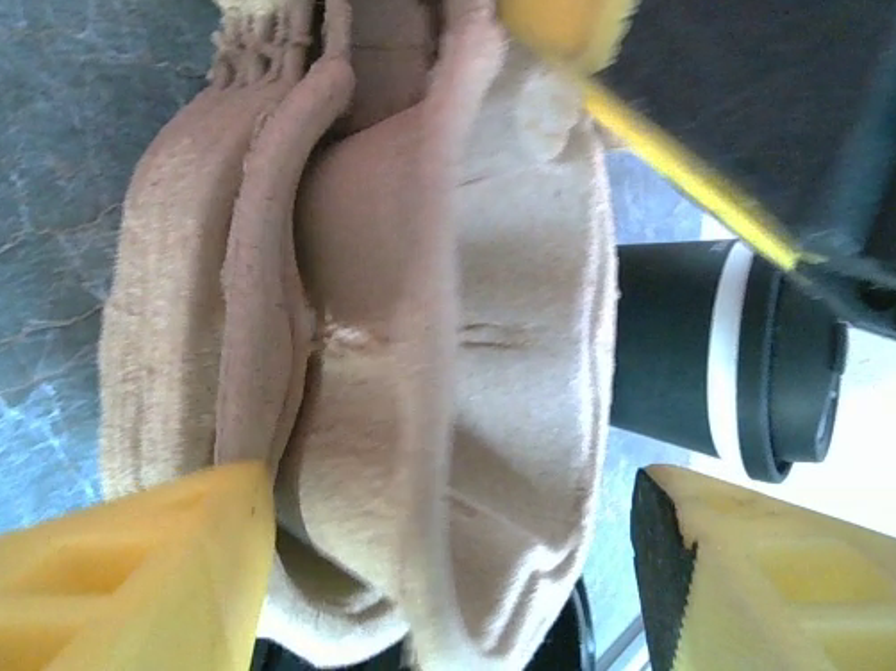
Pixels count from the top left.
If the camera may only move in a straight line, which of the black-lidded cup near [721, 368] or the carrier near [418, 314] is the longer trip to bump?
the black-lidded cup

True or false: from the camera, it is false that the black-lidded cup near [721, 368] is right of the carrier near [418, 314]?
false

If the gripper slid straight sideways into the black-lidded cup near [721, 368], which side of the black-lidded cup near [721, 368], as the camera sees it, would not take the hit, left or right?
right

Would an on-camera flash light the black-lidded cup near [721, 368] more strongly than the carrier near [418, 314]?
no

